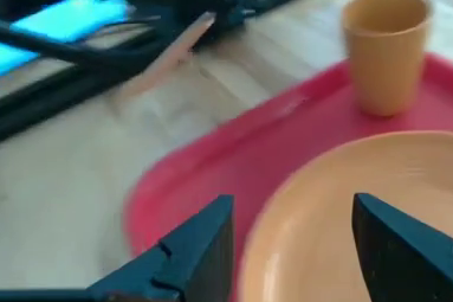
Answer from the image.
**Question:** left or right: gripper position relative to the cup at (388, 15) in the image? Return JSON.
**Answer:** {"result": "left"}

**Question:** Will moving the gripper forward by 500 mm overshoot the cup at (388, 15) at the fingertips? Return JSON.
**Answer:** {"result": true}

